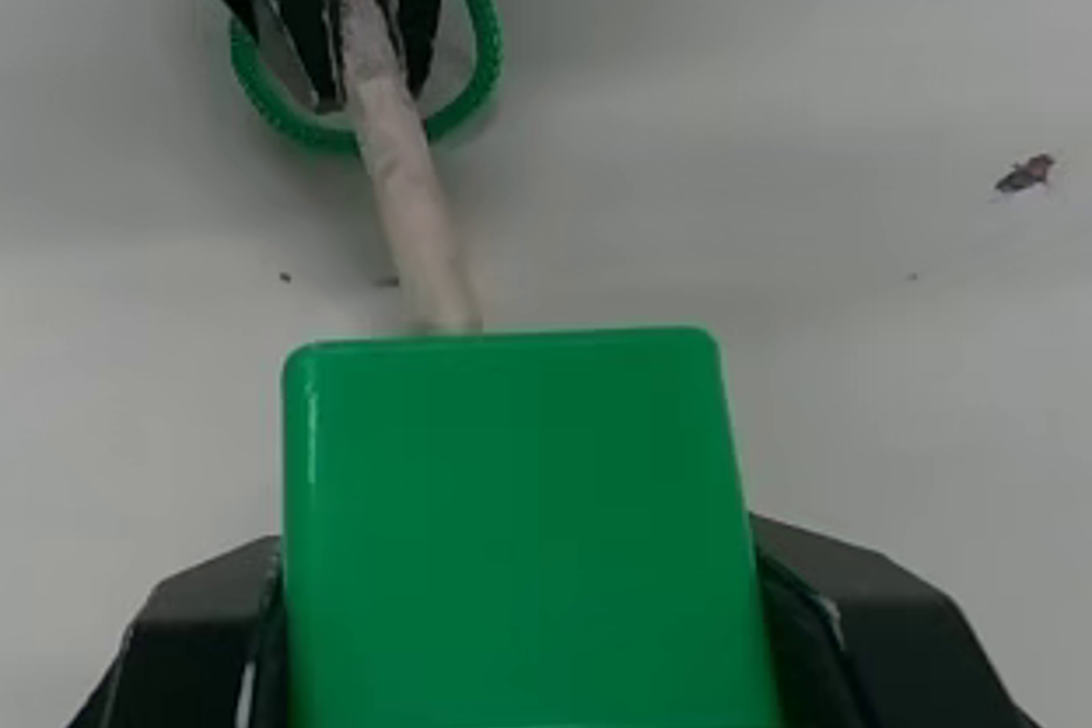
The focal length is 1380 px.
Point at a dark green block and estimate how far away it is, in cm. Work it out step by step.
Position in the image: (523, 596)
Edge pixels: (291, 622), (756, 602)
Size in pixels = sqrt((756 - 291)^2 + (622 - 602)^2) = 465 px
Real size ≈ 2.6 cm
Depth = focal length * real size / size in pixels = 1380 * 2.6 / 465 = 7.7 cm
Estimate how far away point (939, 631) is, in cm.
7.2
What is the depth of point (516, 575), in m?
0.078
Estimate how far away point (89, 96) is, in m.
0.133
